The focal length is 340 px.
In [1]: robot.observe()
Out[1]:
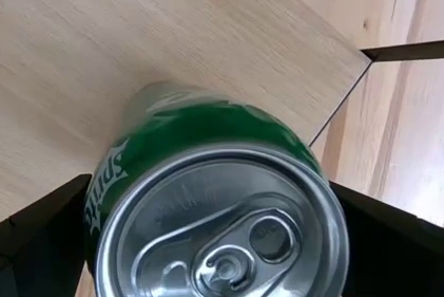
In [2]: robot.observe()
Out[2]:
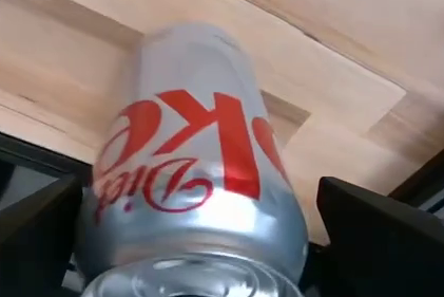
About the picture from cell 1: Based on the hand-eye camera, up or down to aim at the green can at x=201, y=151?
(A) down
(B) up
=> B
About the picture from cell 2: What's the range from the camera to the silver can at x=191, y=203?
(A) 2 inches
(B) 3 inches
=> B
